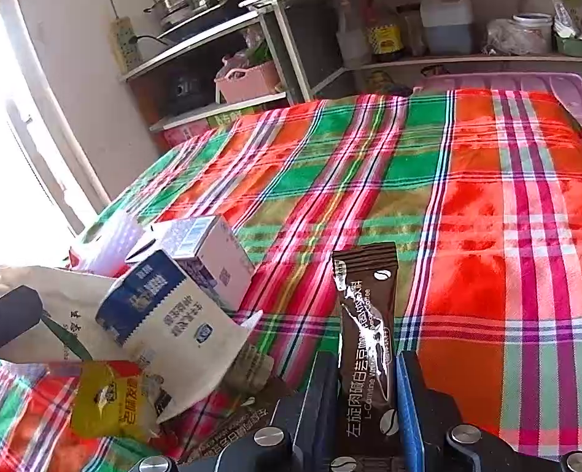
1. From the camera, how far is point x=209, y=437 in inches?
6.2
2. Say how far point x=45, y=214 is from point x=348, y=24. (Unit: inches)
50.7
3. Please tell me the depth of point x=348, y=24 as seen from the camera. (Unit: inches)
43.4
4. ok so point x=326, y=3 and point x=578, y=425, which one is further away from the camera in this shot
point x=326, y=3
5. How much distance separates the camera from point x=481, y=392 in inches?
5.3
